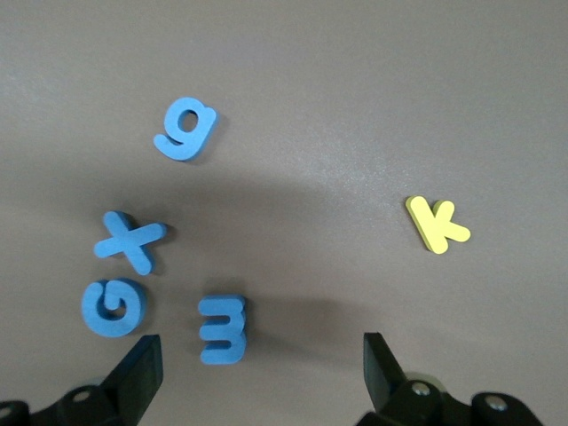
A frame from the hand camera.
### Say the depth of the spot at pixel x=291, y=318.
18.8 centimetres

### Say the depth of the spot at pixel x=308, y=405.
19.2 centimetres

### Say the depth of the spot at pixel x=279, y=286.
18.7 centimetres

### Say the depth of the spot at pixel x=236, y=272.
18.6 centimetres

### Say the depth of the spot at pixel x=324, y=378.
19.1 centimetres

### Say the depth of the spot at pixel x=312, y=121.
18.0 centimetres

